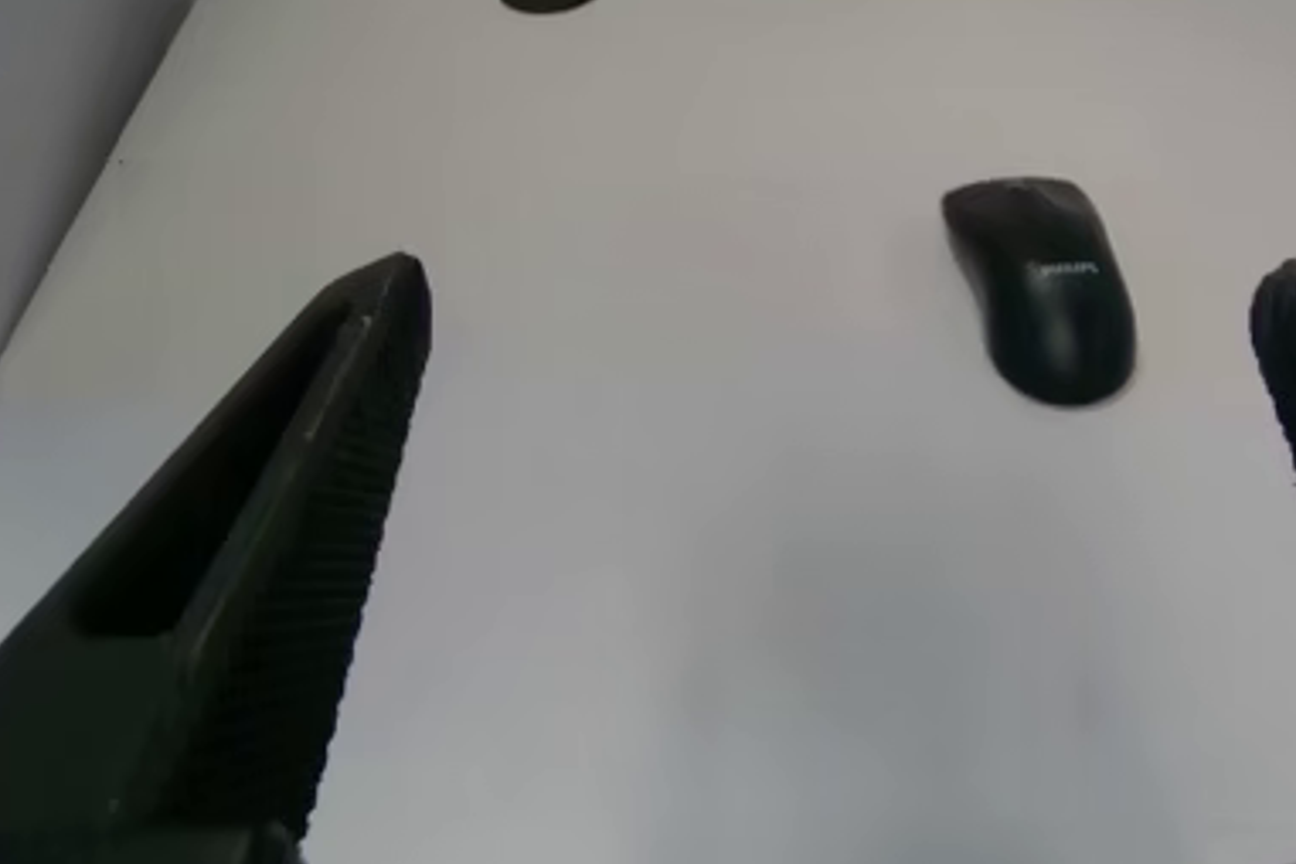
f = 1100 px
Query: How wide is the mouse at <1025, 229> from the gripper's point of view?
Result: 0.049 m
